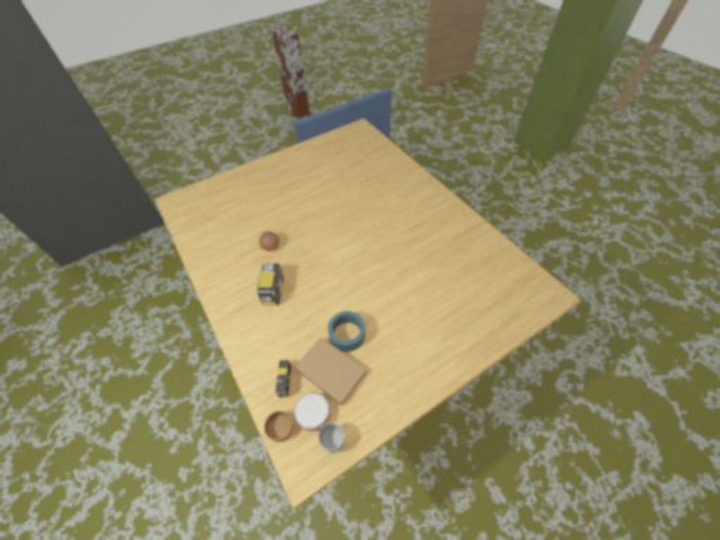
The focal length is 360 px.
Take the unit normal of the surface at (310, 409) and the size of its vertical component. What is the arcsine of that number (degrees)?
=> approximately 90 degrees
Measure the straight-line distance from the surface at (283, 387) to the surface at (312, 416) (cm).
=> approximately 10 centimetres
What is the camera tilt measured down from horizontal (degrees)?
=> approximately 54 degrees
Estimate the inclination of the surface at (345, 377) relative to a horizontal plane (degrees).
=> approximately 0 degrees
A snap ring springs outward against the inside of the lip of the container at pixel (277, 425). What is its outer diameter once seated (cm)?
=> approximately 6 centimetres
